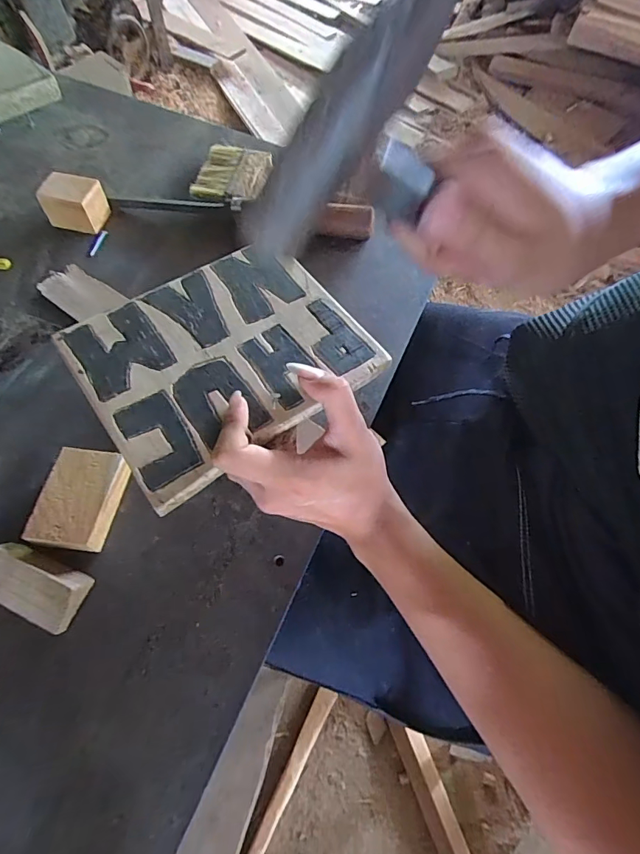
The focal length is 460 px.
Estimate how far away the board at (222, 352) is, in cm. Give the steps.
Endpoints: (102, 426), (321, 284)
Actual size ≈ 17.7 cm
Apparent size = sqrt((321 - 102)^2 + (426 - 284)^2) = 261 px
Depth = focal length * actual size / apparent size = 460 * 17.7 / 261 = 31.2 cm
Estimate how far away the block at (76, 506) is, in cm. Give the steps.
Endpoints: (98, 451), (59, 548)
Actual size ≈ 7.7 cm
Apparent size = sqrt((98 - 59)^2 + (548 - 451)^2) = 105 px
Depth = focal length * actual size / apparent size = 460 * 7.7 / 105 = 33.7 cm
